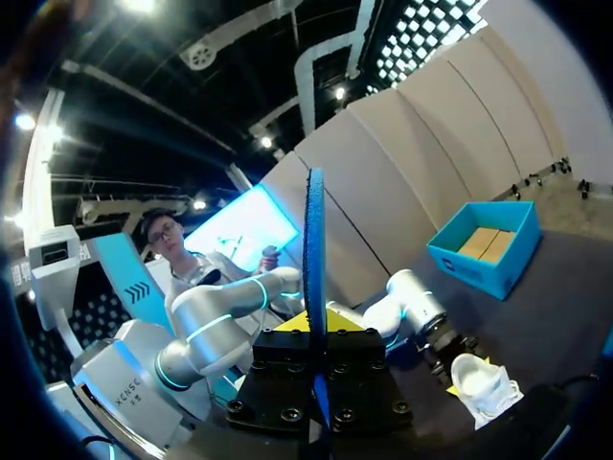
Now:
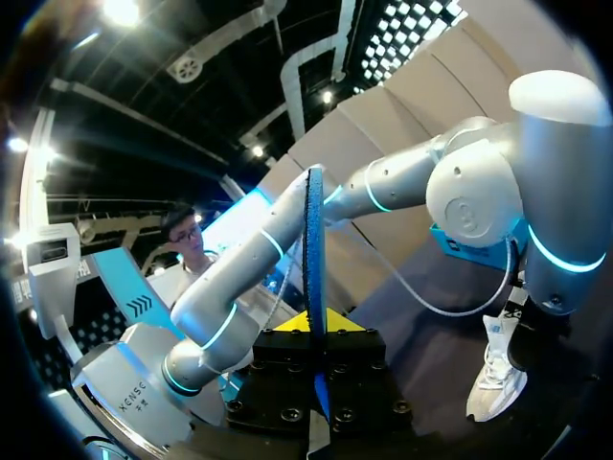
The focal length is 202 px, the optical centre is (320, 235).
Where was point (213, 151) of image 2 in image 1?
[221, 140]
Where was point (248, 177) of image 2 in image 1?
[255, 167]
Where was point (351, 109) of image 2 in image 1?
[361, 112]
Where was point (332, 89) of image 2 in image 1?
[346, 86]
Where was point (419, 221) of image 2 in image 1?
[420, 229]
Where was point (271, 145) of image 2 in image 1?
[280, 137]
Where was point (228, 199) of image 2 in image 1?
[233, 188]
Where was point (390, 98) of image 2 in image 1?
[401, 101]
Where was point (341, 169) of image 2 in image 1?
[346, 169]
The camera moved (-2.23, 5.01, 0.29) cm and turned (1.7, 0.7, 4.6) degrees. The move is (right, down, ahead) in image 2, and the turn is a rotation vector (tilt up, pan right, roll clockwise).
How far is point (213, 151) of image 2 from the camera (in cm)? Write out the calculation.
Same point in image 1: (221, 140)
Lens distortion: too large to triangulate
Estimated depth ≈ 457.4 cm
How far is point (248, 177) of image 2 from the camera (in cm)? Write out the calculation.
Same point in image 1: (255, 167)
Lens distortion: small
Corrected for the turn = (255, 167) rotated by (-1.7, -0.7, -4.6) degrees = (248, 179)
Shift in y = 179 - 177 = 2 px, too small to triangulate
Estimated depth ≈ 609.8 cm
